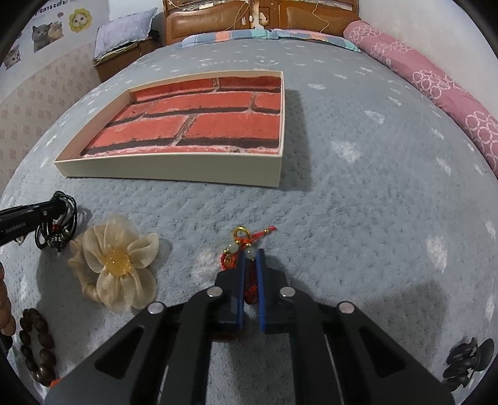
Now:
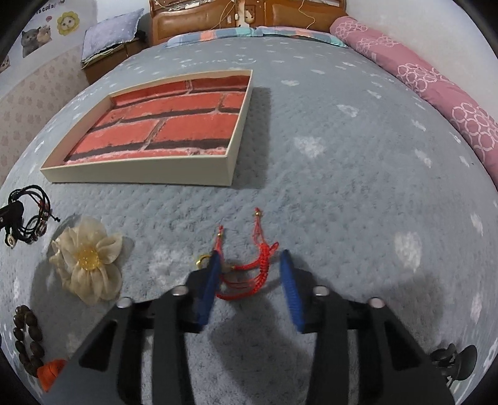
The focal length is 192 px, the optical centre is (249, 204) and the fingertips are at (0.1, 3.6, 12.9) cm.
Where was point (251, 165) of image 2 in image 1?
[294, 167]
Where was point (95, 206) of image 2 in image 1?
[120, 203]
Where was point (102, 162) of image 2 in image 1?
[128, 155]
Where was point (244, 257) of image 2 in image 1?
[297, 261]
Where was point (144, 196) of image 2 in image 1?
[180, 194]
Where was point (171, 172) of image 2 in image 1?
[213, 169]
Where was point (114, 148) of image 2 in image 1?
[139, 142]
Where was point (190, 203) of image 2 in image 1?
[236, 204]
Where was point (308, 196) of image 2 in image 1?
[352, 200]
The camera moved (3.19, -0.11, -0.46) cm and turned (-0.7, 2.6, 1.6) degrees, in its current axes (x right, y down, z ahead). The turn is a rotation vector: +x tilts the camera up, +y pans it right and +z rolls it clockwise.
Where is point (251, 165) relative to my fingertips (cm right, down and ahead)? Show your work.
Same point in image 1: (294, 167)
Lens distortion: small
Corrected for the turn = (294, 167) rotated by (0.7, -2.6, -1.6) degrees = (284, 164)
Parallax in x = 284 - 251 = 33 px
Pixels from centre = 284 - 249 = 35 px
Depth = (focal length * move right - pixels from centre * move ahead) / parallax = (192 * 3.19 - 35 * (-0.46)) / 33 = (612.48 - (-16.1)) / 33 = 628.58 / 33 = 19.0 cm
Right of the camera = (x - centre x) * depth / focal length = (251 - 249) * 19.0 / 192 = 0.2 cm
Down from the camera = (y - centre y) * depth / focal length = (165 - 204) * 19.0 / 192 = -3.9 cm
From the fingertips = (right, down, depth) - fingertips = (0.2, -3.9, 19.0) - (0.1, 3.6, 12.9) = (0.1, -7.5, 6.1) cm
Is that point where the fingertips would close? no
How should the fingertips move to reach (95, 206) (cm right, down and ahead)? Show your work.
Same point in image 1: (120, 203)
Lens distortion: too large to triangulate
Depth by eye ≈ 15.9 cm
Right of the camera ≈ -16.7 cm
Down from the camera ≈ 0.2 cm
From the fingertips = (right, down, depth) - fingertips = (-16.7, 0.2, 15.9) - (0.1, 3.6, 12.9) = (-16.8, -3.4, 3.0) cm
Is that point where the fingertips would close? no
